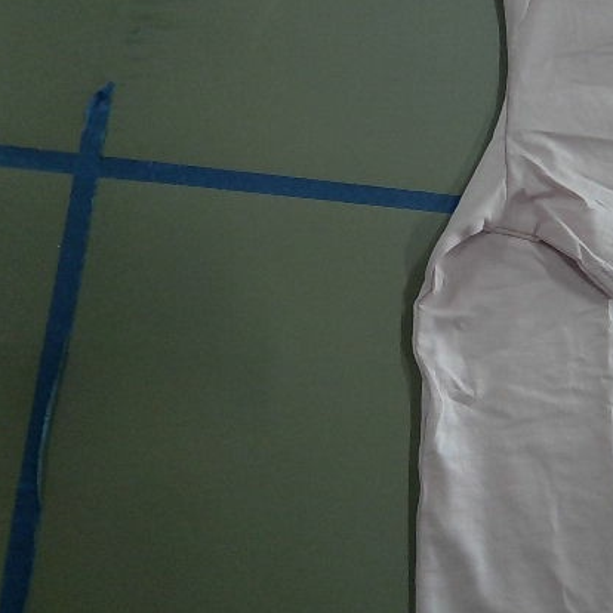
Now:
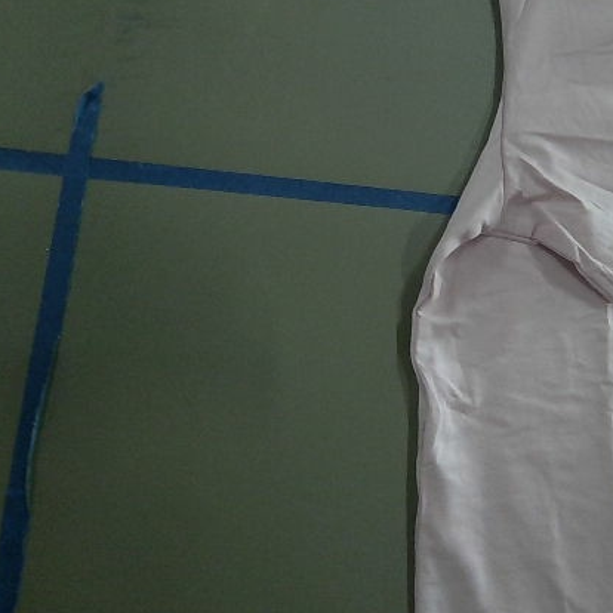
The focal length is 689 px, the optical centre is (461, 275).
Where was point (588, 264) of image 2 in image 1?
[590, 261]
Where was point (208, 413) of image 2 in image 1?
[216, 403]
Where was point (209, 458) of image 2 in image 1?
[217, 447]
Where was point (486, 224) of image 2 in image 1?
[488, 221]
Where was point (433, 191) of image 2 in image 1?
[435, 191]
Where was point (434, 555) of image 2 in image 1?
[435, 544]
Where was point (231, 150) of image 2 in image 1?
[240, 146]
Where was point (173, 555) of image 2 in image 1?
[182, 541]
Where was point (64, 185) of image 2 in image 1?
[75, 184]
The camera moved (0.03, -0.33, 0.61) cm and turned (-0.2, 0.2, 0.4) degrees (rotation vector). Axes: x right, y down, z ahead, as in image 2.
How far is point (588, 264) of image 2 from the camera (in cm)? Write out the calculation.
Match in image 1: (590, 261)
Lens distortion: small
Corrected for the turn = (590, 261) rotated by (0.2, -0.2, -0.4) degrees = (587, 258)
Parallax in y = 258 - 264 = -6 px, too small to triangulate
Depth ≈ 34.9 cm
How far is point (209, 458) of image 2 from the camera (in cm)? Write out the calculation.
Match in image 1: (217, 447)
Lens distortion: small
Corrected for the turn = (217, 447) rotated by (0.2, -0.2, -0.4) degrees = (216, 446)
Parallax in y = 446 - 458 = -12 px
Pixels from centre = 446 - 275 = 171 px
Depth = (focal length · move down - pixels from centre · move ahead) / parallax = (689 · (-0.33) - 171 · 0.61) / (-12) = (-227.37 - 104.31) / (-12) = -331.68 / (-12) = 27.6 cm
